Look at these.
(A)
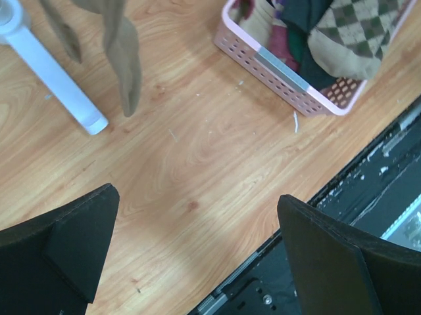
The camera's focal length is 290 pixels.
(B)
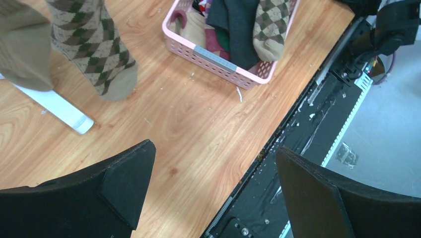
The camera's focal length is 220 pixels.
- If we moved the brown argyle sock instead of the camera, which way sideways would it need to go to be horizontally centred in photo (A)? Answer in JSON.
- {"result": "left"}
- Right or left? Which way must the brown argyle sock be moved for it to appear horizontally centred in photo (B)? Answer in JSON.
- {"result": "right"}
